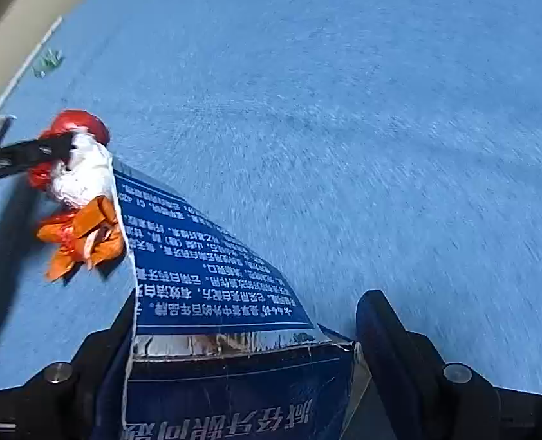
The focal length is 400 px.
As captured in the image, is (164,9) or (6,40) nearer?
(164,9)

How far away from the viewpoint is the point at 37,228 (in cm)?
26.0

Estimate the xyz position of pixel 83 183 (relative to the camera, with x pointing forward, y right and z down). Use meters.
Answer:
(0.220, -0.113, -0.021)

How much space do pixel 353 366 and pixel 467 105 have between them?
12.2 centimetres

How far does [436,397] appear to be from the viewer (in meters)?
0.07

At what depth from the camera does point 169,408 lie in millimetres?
80

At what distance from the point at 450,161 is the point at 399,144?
0.02m

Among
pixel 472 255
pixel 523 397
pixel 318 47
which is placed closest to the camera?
pixel 523 397

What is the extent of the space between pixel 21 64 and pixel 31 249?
1.848 feet

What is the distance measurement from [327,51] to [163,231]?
15.6 cm

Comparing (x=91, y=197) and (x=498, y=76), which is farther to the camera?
(x=91, y=197)

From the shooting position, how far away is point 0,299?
245 millimetres

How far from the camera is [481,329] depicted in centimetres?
11.8

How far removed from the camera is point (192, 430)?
0.272 feet

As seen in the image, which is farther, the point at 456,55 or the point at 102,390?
the point at 456,55

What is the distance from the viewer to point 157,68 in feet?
0.93

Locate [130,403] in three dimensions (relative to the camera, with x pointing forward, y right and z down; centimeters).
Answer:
(7.5, -2.9, 4.0)

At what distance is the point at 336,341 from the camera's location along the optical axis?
11.2 centimetres

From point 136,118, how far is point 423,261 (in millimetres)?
214

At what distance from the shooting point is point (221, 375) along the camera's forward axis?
8.7 cm

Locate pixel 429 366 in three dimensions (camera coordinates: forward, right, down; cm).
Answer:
(8.1, 3.6, 3.4)

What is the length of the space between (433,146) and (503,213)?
42mm

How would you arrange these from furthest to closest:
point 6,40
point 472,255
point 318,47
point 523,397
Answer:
point 6,40, point 318,47, point 472,255, point 523,397
